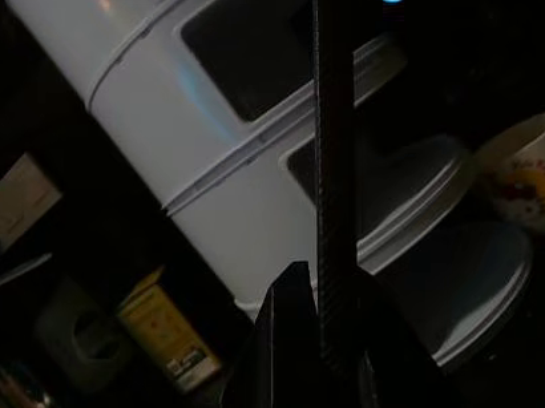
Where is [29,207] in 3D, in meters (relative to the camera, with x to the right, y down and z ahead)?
(-0.350, 0.005, 0.784)

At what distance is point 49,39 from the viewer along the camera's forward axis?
1.318 feet

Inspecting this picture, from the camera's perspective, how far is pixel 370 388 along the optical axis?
0.070m

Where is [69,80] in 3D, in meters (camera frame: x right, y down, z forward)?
(-0.157, -0.096, 0.420)

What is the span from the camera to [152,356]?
0.690 meters

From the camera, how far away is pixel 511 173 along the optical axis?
1.446ft

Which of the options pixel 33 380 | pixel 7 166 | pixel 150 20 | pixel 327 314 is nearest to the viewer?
pixel 327 314

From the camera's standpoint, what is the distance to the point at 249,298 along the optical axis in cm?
42.6

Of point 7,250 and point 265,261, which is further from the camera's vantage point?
point 7,250

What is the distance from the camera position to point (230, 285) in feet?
1.444

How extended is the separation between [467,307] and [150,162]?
0.264 meters

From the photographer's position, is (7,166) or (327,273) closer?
(327,273)

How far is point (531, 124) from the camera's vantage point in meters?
0.475

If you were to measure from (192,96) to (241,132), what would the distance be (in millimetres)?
41

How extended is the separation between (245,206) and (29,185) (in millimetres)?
511

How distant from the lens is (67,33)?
0.386 meters

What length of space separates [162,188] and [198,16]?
13.3cm

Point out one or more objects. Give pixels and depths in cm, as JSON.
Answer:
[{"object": "chopstick", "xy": [332, 93], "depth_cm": 7.9}]
